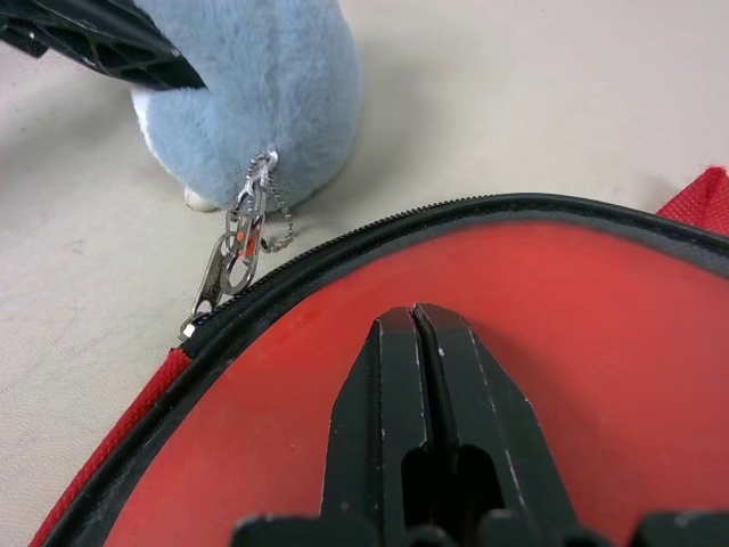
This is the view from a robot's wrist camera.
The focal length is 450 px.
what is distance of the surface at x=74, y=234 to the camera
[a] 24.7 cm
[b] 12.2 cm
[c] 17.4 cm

c

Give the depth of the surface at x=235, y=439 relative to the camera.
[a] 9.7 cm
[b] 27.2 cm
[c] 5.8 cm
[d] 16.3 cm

a

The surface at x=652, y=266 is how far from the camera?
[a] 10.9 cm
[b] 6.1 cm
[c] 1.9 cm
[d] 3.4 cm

a

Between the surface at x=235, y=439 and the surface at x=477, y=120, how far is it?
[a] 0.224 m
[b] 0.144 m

b

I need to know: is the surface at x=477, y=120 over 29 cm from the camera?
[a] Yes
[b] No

b

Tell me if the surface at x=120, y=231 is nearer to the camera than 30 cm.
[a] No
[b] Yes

b

